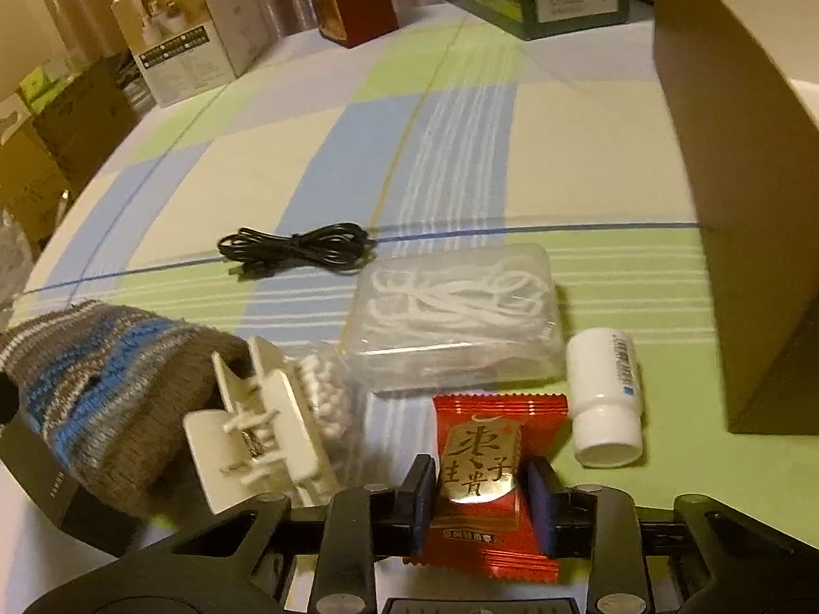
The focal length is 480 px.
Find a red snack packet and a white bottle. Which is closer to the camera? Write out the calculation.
Red snack packet: at (479, 532), depth ≈ 12.3 cm
White bottle: at (600, 356), depth ≈ 16.9 cm
Compare the depths: 12.3 < 16.9
Closer to the camera: red snack packet
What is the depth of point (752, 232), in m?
0.14
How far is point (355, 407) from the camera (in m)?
0.20
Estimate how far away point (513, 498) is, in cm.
12.4
